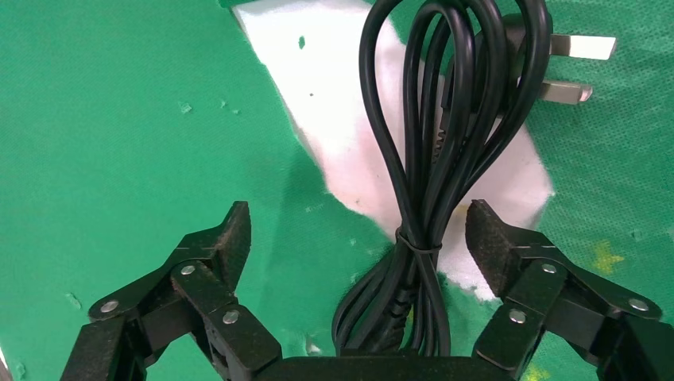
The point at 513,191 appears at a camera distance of 5.9 in.
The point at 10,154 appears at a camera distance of 9.3 in.
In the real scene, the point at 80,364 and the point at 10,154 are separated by 9.5 in, point to point.
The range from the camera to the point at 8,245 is 10.6 in.
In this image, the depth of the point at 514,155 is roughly 5.7 in.
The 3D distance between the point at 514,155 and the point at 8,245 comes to 14.1 in.
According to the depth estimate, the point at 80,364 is 2.9 in from the camera.
